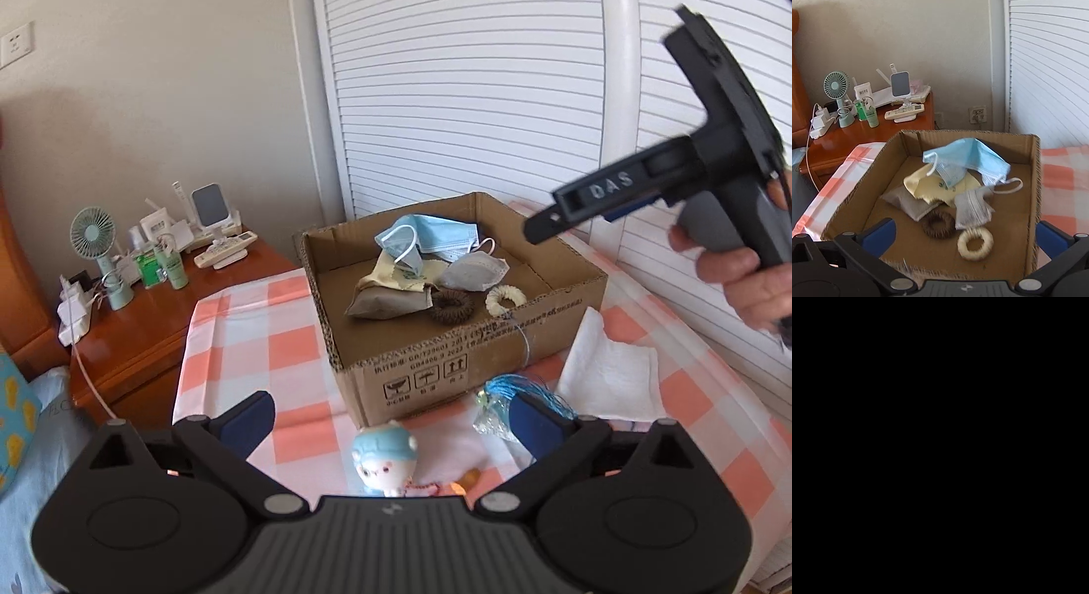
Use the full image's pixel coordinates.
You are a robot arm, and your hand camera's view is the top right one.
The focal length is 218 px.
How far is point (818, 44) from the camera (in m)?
0.646
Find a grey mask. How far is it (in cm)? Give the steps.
Position in the image: (972, 208)
Endpoints: (956, 208), (991, 206)
Apparent span = √((991 − 956)² + (208 − 206)²) = 35 px
Actual span ≈ 4.6 cm
Depth = focal length × actual span ÷ apparent span = 218 × 4.6 ÷ 35 = 28.7 cm
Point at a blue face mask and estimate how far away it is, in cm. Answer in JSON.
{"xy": [965, 160], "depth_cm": 35.6}
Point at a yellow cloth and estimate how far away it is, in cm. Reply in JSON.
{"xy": [936, 188], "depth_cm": 33.0}
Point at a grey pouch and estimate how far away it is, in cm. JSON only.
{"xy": [908, 203], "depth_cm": 30.0}
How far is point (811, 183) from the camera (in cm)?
61.7
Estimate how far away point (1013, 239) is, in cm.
26.9
